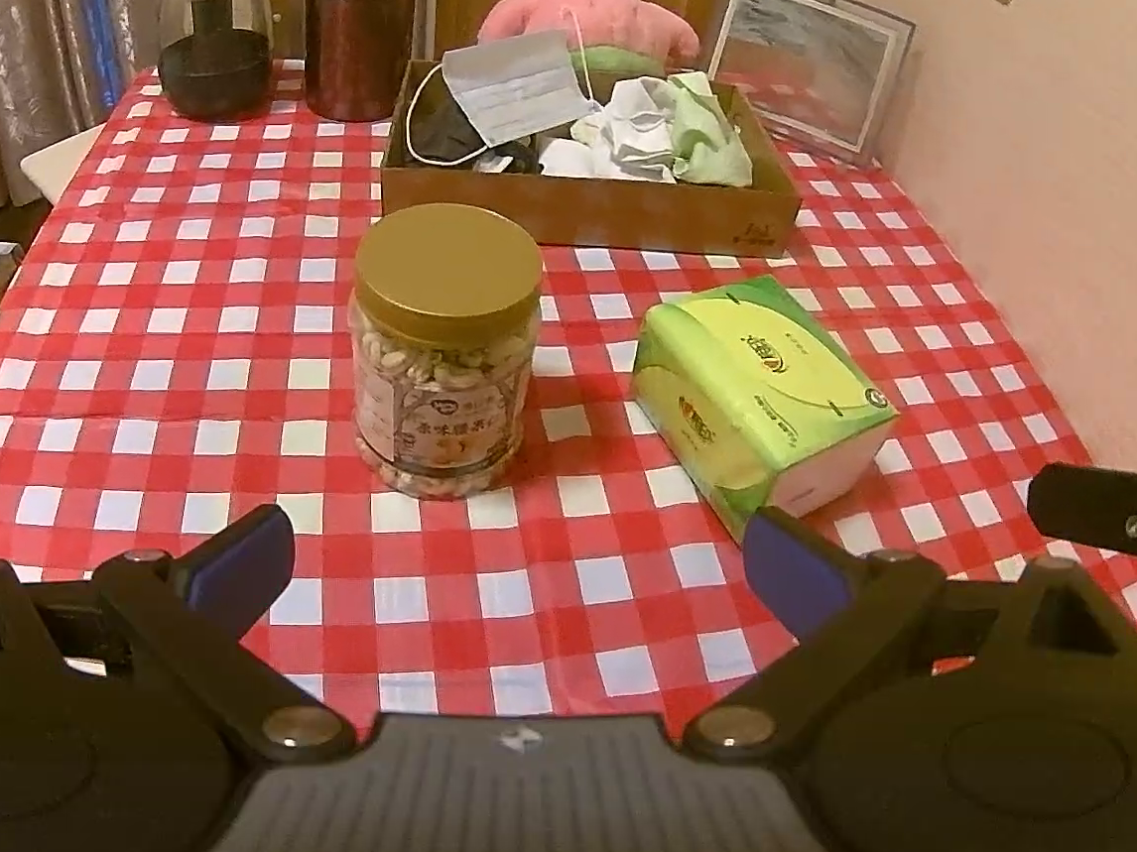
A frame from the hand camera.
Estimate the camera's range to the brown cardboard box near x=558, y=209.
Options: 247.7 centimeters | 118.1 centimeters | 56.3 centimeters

56.3 centimeters

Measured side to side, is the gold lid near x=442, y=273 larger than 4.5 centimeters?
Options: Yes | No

Yes

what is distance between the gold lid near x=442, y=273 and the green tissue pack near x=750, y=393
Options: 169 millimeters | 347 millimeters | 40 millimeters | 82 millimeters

169 millimeters

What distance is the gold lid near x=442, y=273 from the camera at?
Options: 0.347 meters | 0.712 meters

0.347 meters

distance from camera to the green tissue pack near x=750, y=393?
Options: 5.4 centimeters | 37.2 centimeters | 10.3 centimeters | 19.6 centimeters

37.2 centimeters

